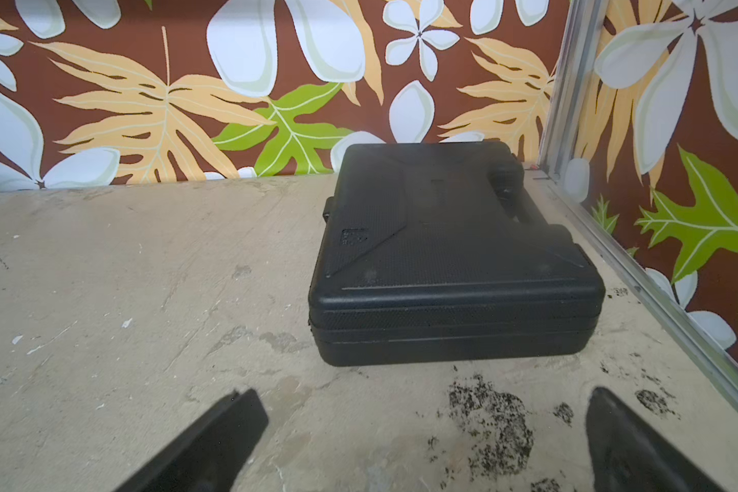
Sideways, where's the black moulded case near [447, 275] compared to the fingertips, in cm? 2 cm to the right to line up with the black moulded case near [447, 275].
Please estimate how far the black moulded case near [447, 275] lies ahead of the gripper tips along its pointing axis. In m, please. 0.12 m ahead.
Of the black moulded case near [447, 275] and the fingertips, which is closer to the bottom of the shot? The fingertips are closer to the bottom edge than the black moulded case near [447, 275].
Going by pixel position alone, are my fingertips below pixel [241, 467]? No.
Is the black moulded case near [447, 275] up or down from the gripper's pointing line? To aim directly at the black moulded case near [447, 275], the end effector must shift, in its own frame, down.
